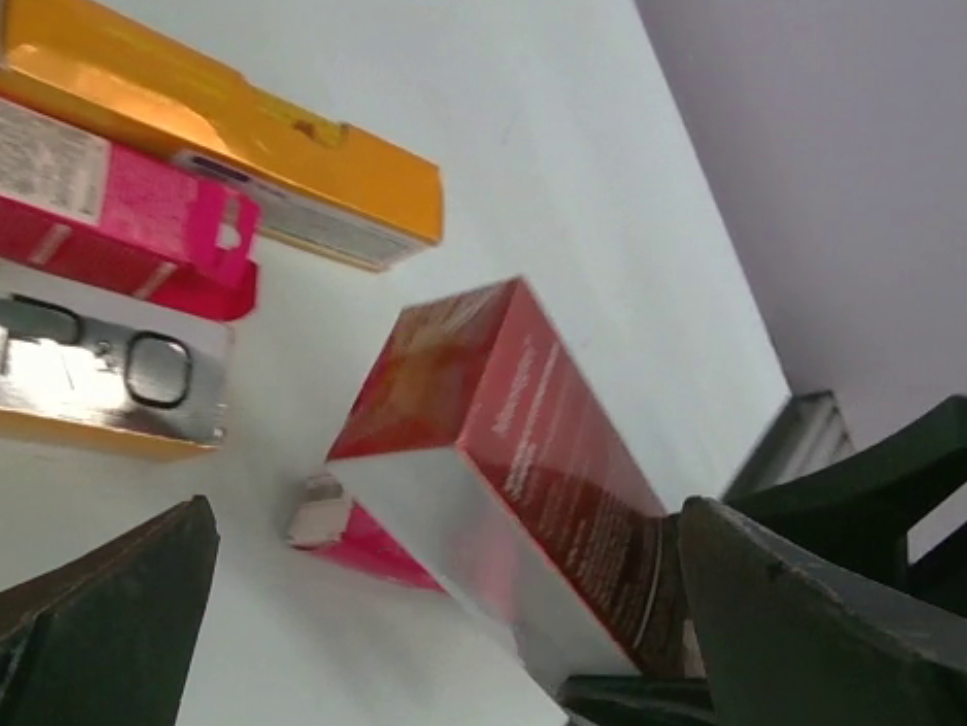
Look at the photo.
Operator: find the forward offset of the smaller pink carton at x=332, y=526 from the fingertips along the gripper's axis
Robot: 4 in
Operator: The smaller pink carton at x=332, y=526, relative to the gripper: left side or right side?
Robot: left
